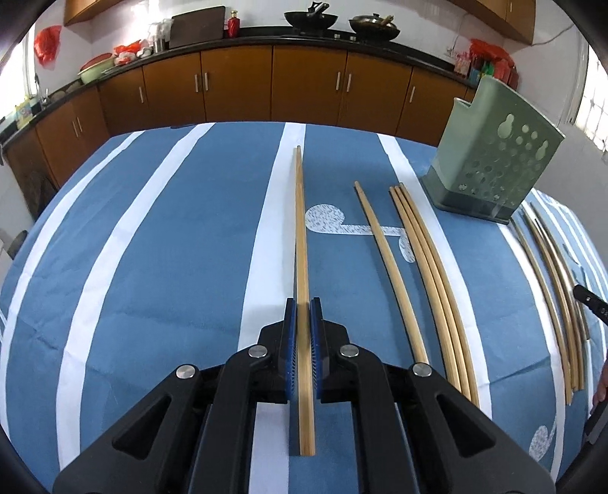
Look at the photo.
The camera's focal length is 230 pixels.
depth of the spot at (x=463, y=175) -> Approx. 17.4 cm
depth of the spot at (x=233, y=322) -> Approx. 12.1 cm
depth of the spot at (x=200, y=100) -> Approx. 102.3 cm
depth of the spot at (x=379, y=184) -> Approx. 21.8 cm
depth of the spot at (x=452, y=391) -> Approx. 5.0 cm
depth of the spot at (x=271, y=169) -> Approx. 21.7 cm
